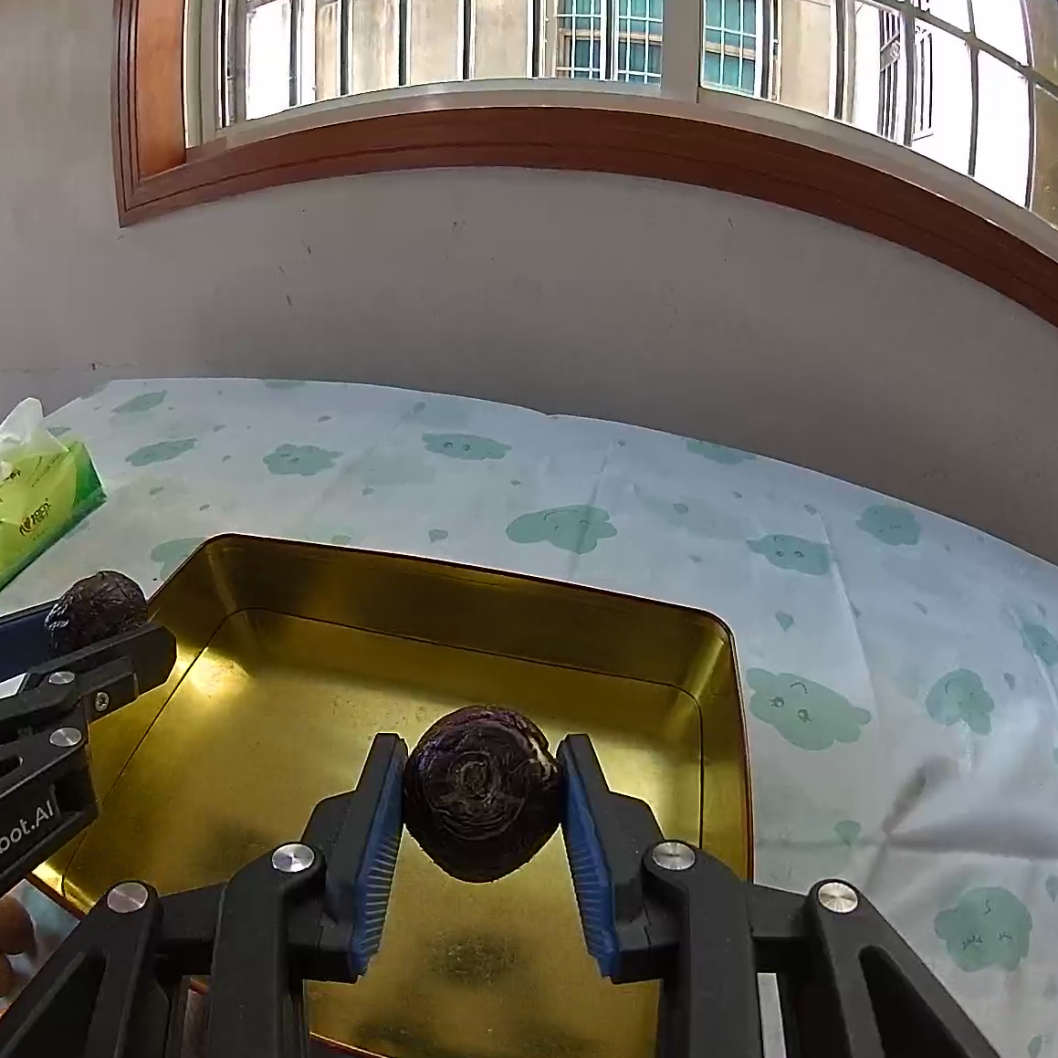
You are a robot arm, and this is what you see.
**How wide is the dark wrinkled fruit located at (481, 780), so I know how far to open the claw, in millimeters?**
34 mm

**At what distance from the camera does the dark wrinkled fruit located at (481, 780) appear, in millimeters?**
107 mm

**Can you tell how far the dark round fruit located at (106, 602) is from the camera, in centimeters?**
13.8 cm

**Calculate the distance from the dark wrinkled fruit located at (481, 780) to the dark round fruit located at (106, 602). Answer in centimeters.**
11.9 cm

